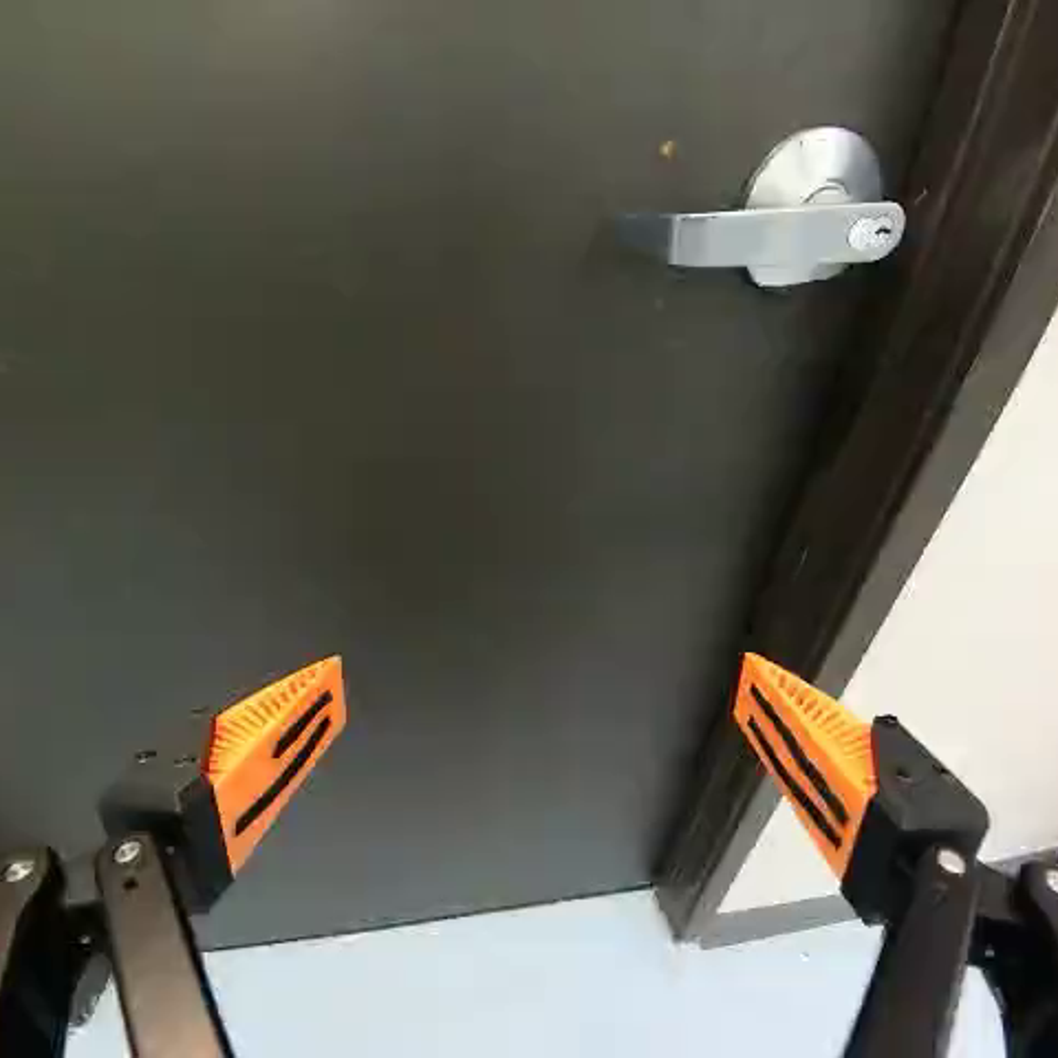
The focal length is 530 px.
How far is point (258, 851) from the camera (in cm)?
67.1
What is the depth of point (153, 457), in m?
0.363
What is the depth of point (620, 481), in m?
0.412
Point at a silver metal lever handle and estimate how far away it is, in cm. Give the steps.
Pixel: (849, 232)
Edge pixels: (632, 245), (902, 231)
Size in the image = √((902 - 632)² + (245 - 231)²) = 270 px
True size ≈ 13.6 cm
Depth = focal length · true size / size in the image = 530 · 13.6 / 270 = 26.7 cm
